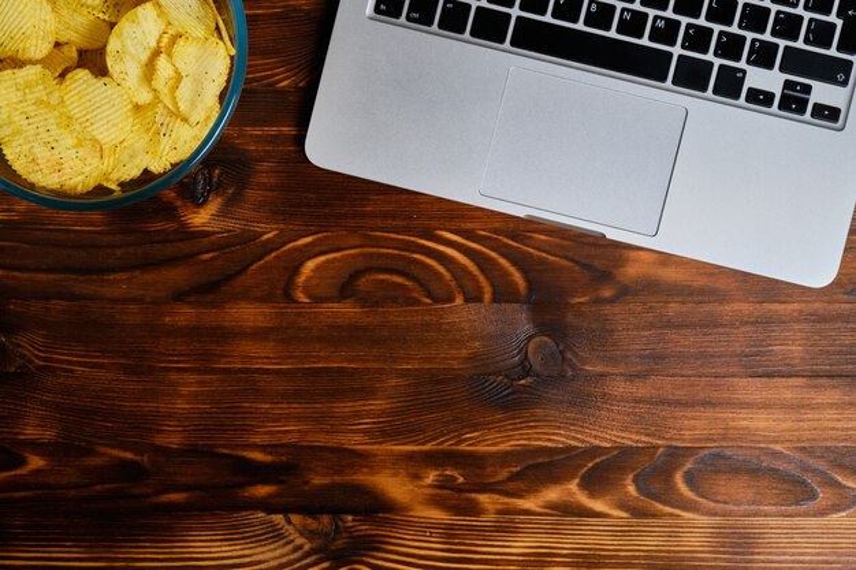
Question: How long is the keyboard key at x=591, y=49 from one end to the other in m?
Answer: Roughly 0.090 m at its longest.

Question: How far is the keyboard key at x=591, y=49 from me, looking through this camera in m?
Answer: Its depth is about 0.751 m.

